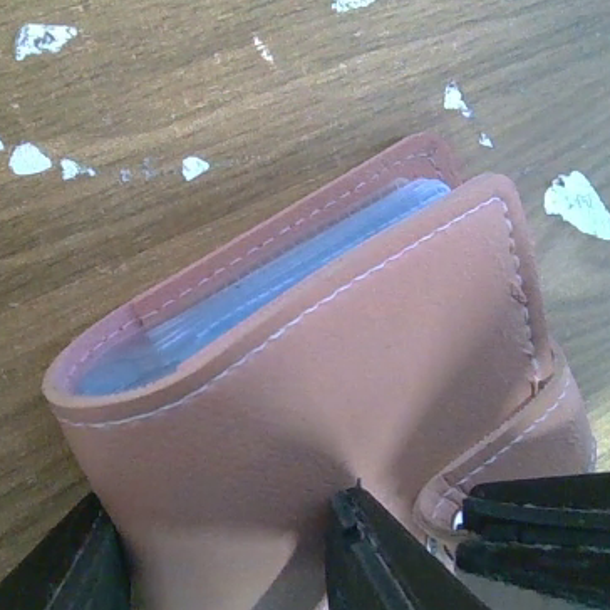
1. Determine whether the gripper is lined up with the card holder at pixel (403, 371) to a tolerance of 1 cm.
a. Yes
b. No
b
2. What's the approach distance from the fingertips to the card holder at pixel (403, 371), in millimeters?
7 mm
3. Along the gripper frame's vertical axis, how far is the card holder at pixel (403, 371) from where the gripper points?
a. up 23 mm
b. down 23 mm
a
